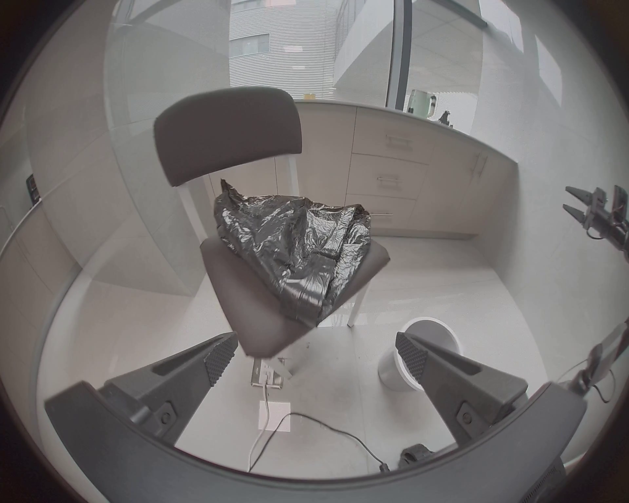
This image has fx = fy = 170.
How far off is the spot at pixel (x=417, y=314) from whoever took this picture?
73 centimeters
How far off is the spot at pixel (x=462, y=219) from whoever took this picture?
99 centimeters
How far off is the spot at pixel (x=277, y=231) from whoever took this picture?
32 centimeters
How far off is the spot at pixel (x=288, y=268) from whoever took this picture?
28 centimeters
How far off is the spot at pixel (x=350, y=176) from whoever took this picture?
83 centimeters
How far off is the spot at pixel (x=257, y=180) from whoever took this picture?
83 centimeters
